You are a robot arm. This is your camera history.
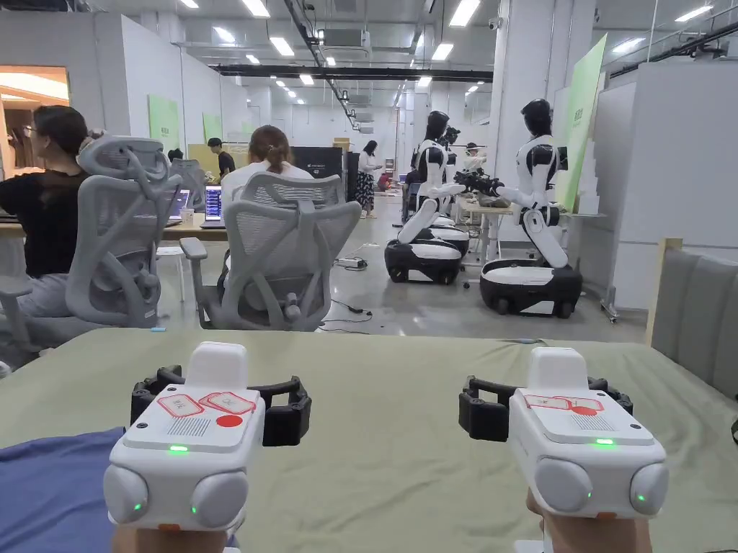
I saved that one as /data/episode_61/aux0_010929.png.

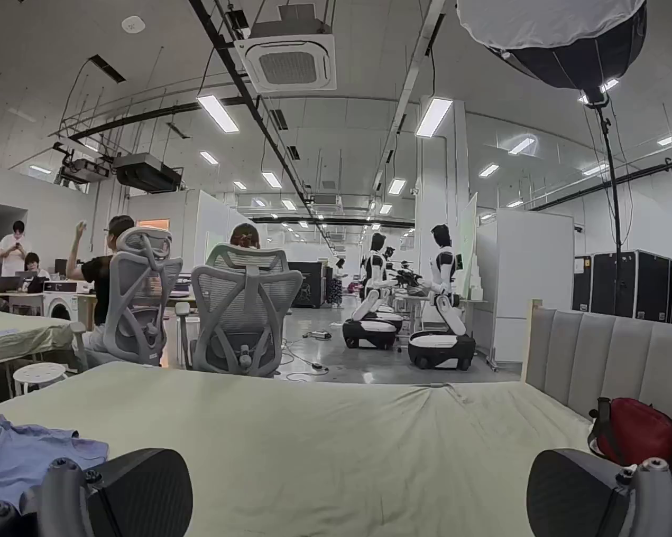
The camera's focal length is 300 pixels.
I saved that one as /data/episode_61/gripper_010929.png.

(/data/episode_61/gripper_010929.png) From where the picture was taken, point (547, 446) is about 0.6 m away.
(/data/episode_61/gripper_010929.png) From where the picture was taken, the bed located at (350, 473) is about 0.5 m away.
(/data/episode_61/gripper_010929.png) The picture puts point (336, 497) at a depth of 0.5 m.
